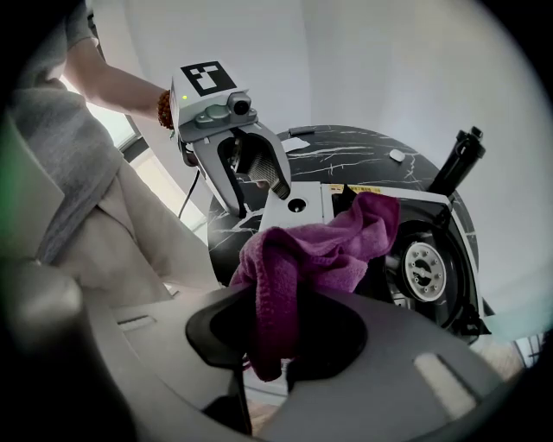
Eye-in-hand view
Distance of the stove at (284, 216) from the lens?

It's about 16.0 cm away.

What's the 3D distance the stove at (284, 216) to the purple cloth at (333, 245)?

7.1 cm or so.

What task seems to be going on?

Wiping a stove with a cloth.

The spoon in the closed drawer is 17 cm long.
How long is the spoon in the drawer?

The spoon is 17 cm long.

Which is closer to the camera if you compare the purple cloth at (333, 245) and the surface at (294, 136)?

The purple cloth at (333, 245) is the nearer one.

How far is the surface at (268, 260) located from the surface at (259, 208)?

Estimated: 20.8 cm.

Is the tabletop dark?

Yes, it is black.

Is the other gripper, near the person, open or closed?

The gripper near the person is open.

